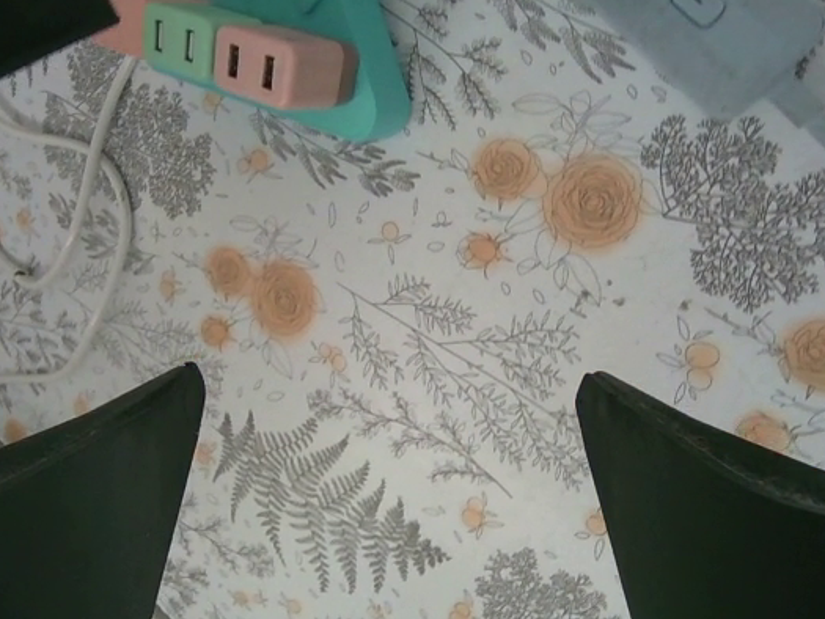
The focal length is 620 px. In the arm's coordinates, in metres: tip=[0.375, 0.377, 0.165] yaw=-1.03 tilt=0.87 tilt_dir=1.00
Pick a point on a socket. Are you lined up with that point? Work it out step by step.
Socket: at (283, 66)
Where the gripper would land if it went straight down: (547, 310)
Offset right in the image ~ -0.081 m
Offset up in the image ~ 0.098 m
Image right, in the arm's axes = (cos(yaw), sin(yaw)) = (cos(-1.03), sin(-1.03)) = (0.515, -0.857)
Image up, in the arm's axes = (-sin(yaw), cos(yaw)) = (0.857, 0.515)
Move = offset right * image right + offset up * image up = -0.081 * (0.515, -0.857) + 0.098 * (0.857, 0.515) = (0.042, 0.120) m
Target = tip + move = (0.375, 0.377) + (0.042, 0.120) = (0.417, 0.497) m
Length of the move = sqrt(0.042**2 + 0.120**2) = 0.127 m
Lined up (within 0.02 m)? 0.127 >= 0.02, so no
